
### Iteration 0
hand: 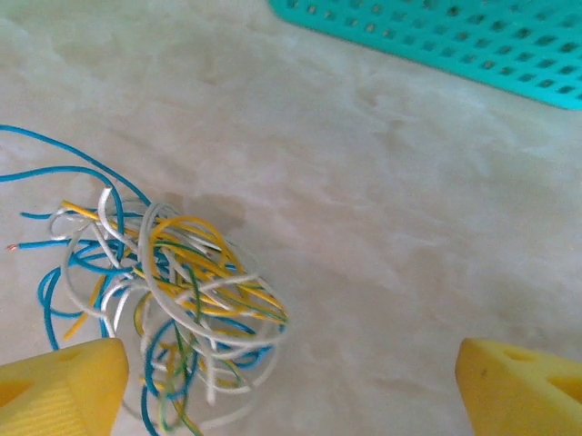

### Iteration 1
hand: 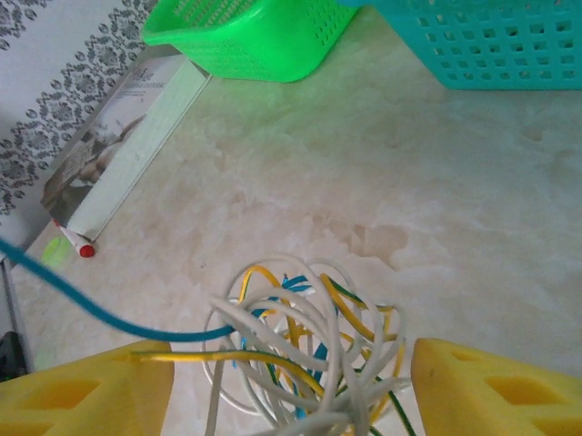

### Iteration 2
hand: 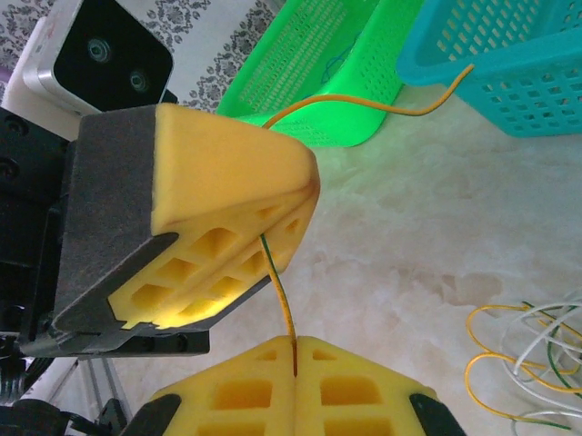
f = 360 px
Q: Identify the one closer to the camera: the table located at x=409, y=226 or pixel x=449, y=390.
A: Pretty sure it's pixel x=449, y=390.
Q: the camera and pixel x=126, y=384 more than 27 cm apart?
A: yes
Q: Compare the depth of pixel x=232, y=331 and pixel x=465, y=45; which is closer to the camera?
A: Should be pixel x=465, y=45.
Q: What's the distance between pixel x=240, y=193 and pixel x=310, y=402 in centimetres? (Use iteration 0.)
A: Somewhere around 9.7 cm.
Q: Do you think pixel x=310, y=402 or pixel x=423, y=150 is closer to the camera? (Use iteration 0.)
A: Pixel x=310, y=402 is closest.
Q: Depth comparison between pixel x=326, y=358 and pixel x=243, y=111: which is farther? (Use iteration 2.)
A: Pixel x=243, y=111 is more distant.
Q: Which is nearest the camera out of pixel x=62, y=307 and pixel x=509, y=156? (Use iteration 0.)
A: Closer: pixel x=62, y=307
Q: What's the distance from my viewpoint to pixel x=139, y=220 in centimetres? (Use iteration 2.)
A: 7.6 cm.
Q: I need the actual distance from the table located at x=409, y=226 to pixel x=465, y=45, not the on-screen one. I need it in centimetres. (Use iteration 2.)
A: Approximately 14.1 cm.
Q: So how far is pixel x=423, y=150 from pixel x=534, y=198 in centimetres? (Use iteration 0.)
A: I'd say 6.2 cm.
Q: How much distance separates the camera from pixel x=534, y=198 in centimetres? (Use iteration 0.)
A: About 18.4 cm.
